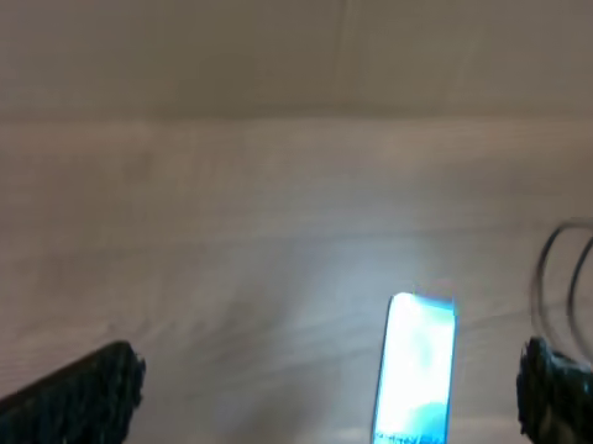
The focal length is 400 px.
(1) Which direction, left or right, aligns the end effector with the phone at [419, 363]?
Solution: Easy: right.
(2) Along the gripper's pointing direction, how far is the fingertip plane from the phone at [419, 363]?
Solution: That'd be 10 in.
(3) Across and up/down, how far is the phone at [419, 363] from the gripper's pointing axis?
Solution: Move 4 in right and 10 in down.
